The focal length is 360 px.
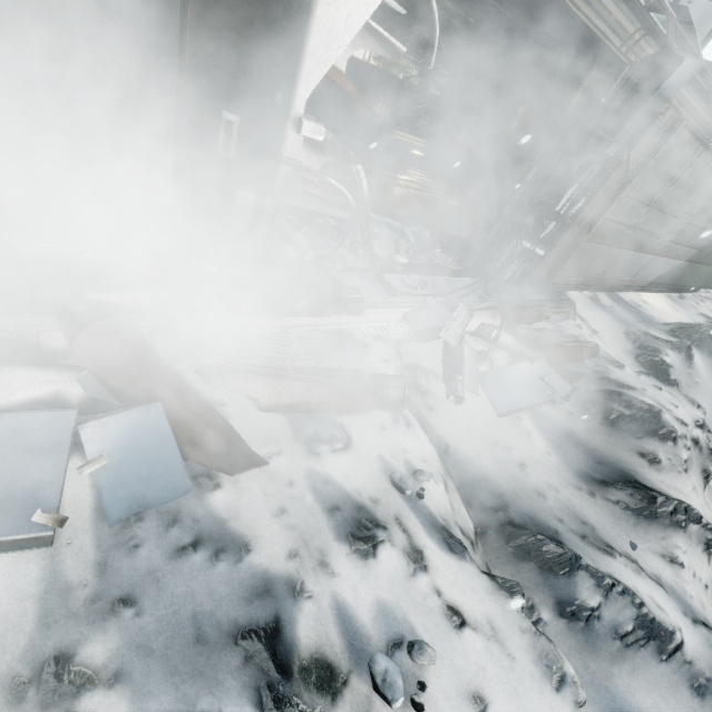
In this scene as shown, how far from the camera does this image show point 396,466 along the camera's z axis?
2550 mm

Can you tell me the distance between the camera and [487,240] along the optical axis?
5.34m

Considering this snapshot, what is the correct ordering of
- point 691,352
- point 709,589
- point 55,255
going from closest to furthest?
point 55,255 → point 709,589 → point 691,352

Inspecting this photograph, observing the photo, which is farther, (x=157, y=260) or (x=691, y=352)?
(x=691, y=352)

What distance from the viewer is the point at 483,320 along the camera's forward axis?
438 cm

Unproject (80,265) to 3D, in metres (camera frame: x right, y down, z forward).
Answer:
(-1.78, -0.58, 2.30)

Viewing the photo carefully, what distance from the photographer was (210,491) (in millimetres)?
1951

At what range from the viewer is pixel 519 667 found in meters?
1.72

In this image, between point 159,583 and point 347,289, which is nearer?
point 159,583

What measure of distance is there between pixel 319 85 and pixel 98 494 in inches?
462

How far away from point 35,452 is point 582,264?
7891 millimetres

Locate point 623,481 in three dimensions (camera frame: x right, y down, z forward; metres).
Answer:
(2.64, 1.24, 3.52)

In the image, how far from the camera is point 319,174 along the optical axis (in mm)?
2631

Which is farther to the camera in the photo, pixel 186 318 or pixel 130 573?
pixel 186 318

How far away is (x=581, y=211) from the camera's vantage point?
5.57 metres

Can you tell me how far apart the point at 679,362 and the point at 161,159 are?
8.42 metres

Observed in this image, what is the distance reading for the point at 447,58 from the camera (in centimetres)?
1110

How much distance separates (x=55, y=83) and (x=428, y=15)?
10.6 m

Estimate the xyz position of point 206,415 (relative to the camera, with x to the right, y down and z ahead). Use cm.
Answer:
(-91, 36, 216)

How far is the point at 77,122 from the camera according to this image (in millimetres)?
2221

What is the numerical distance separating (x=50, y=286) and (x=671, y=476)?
5705 mm

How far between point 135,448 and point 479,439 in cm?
283

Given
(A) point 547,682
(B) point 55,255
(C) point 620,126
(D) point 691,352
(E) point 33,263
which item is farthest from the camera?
(D) point 691,352
